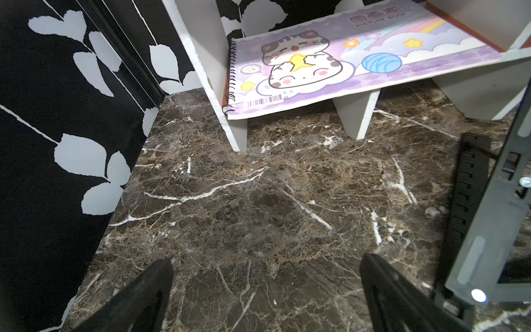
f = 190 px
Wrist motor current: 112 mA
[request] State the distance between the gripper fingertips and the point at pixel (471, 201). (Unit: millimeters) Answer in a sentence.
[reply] The gap between the jaw tips and the point at pixel (471, 201) is about 280 mm.
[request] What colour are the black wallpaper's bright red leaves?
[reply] The leaves are white, not red.
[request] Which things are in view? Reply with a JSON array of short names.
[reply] ["spiral notebook", "pale stand or shelf", "brown marbled surface", "black wall covering with leaf pattern", "grey and black object at the right edge", "dark gripper fingers"]
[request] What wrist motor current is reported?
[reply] 112 mA
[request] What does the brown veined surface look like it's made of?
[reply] Marble, or a marble-look material
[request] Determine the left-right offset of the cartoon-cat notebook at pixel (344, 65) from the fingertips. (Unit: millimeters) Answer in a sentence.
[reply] I need to move sideways to line up with the cartoon-cat notebook at pixel (344, 65), and the move is 99 mm right.
